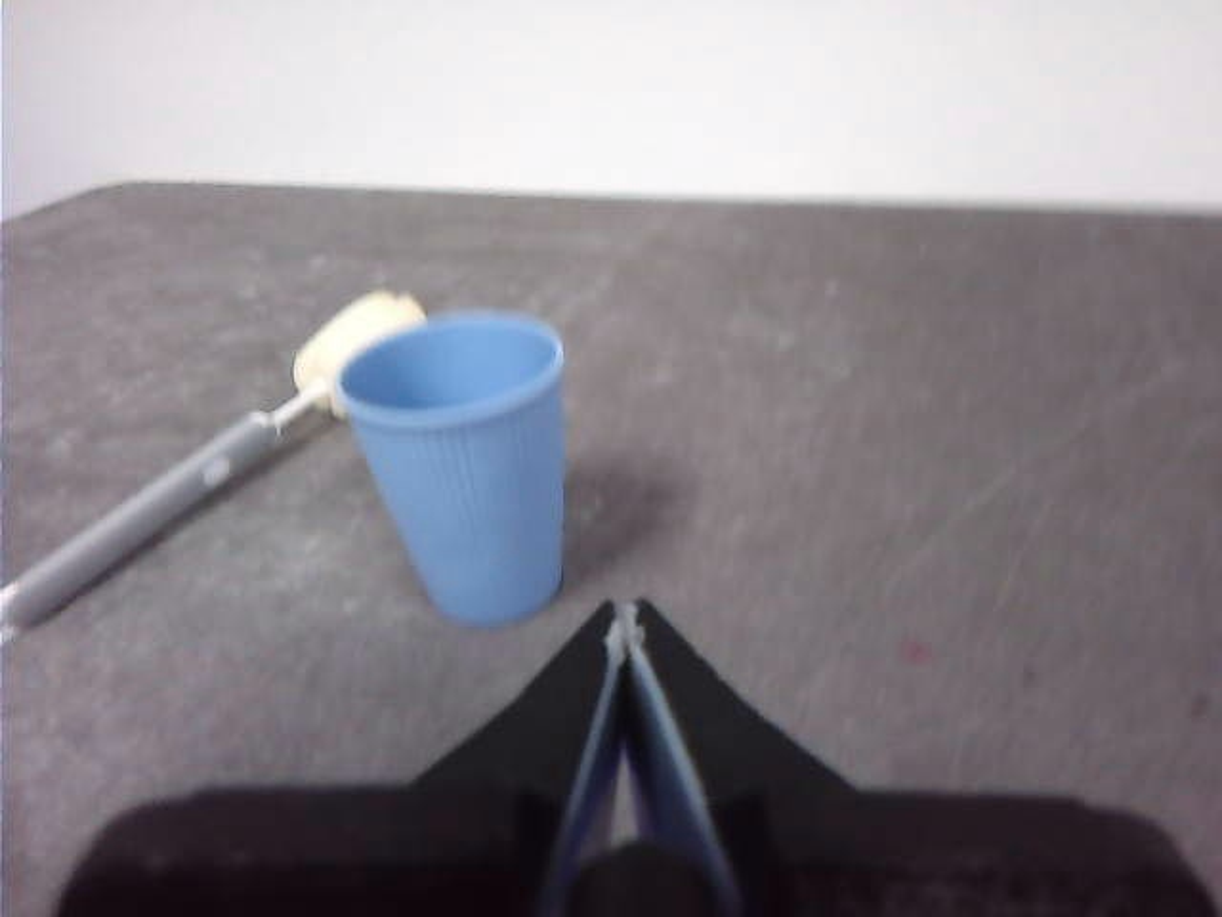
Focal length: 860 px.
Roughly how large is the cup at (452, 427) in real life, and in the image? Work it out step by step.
Physical span ≈ 12.2 cm
Edge pixels: (450, 314), (456, 618)
Apparent span = sqrt((456 - 450)^2 + (618 - 314)^2) = 304 px
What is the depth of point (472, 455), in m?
0.29
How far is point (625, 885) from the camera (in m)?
0.08
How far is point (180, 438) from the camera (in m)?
0.49
